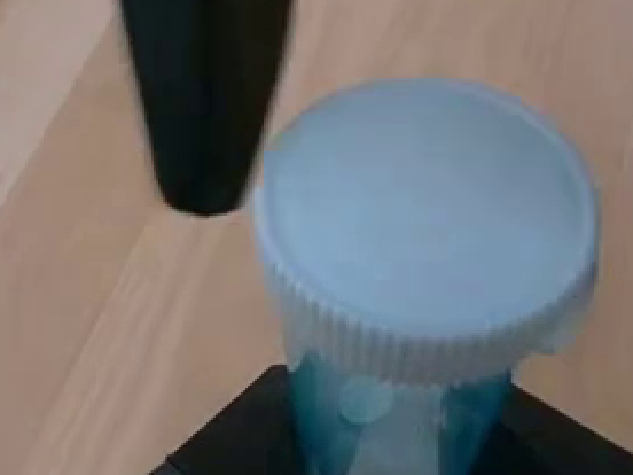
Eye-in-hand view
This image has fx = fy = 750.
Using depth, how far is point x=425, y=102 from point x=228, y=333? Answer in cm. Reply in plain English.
I'd say 13.3 centimeters.
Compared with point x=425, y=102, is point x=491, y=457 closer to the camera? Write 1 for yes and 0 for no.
0
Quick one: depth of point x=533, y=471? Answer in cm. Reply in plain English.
Somewhere near 7.5 centimeters.
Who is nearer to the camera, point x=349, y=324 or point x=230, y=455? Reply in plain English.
Looks like point x=349, y=324.
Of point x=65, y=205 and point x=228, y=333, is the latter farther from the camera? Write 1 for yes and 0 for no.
0
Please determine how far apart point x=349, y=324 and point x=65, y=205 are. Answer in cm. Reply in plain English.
Approximately 18.1 centimeters.
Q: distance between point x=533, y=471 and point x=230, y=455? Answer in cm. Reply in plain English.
Roughly 3.1 centimeters in a straight line.
